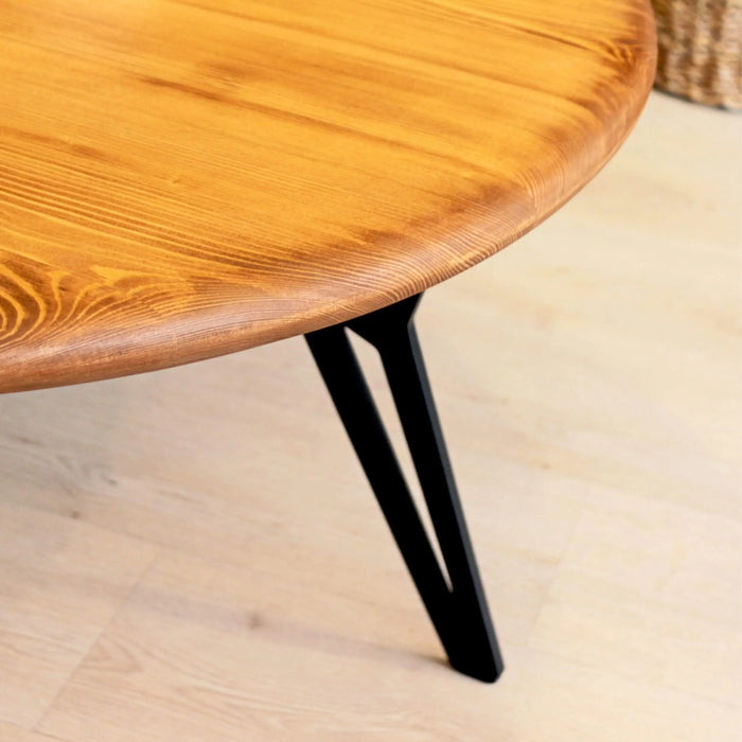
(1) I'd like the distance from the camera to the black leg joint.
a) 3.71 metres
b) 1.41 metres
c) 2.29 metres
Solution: b
